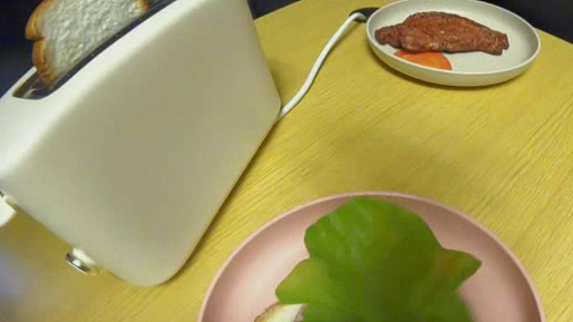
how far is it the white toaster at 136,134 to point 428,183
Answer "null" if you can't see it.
209 mm
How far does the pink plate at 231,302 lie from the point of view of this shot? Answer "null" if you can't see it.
205 mm
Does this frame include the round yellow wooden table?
yes
